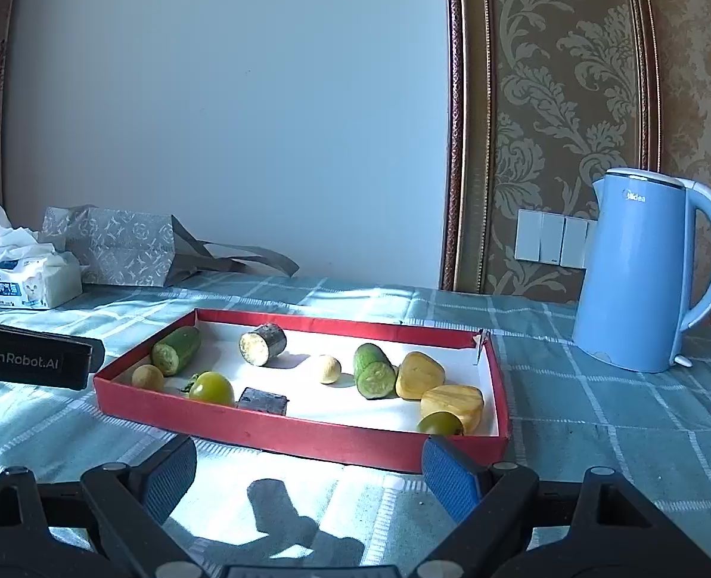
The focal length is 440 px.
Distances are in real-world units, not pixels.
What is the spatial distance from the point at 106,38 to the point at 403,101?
0.772m

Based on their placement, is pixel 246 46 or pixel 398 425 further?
pixel 246 46

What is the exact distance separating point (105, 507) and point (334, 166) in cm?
83.5

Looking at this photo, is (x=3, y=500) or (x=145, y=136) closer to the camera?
(x=3, y=500)

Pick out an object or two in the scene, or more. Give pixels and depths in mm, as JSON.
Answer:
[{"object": "grey bag", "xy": [124, 249], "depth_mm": 656}, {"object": "tissue pack", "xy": [37, 284], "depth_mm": 541}, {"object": "blue kettle", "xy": [642, 278], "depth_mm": 445}, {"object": "bench", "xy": [642, 445], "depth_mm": 304}, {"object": "red tray", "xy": [255, 436], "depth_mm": 284}]

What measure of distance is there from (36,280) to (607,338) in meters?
0.782

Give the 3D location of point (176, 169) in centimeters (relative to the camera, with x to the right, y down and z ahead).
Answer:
(-39.6, -27.9, 92.7)

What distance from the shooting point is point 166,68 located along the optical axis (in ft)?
2.876

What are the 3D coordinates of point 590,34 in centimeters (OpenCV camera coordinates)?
(44.3, -47.8, 64.5)

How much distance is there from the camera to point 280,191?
2.911 feet

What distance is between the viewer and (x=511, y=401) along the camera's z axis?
380 millimetres

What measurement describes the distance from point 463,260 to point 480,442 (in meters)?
0.551

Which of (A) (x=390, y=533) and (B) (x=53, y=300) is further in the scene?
(B) (x=53, y=300)

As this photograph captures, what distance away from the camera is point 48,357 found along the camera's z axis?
0.451 ft

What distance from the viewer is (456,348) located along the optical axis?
0.444 metres

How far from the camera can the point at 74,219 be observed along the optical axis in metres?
0.656

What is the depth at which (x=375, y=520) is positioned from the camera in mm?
234

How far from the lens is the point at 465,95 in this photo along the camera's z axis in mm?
708
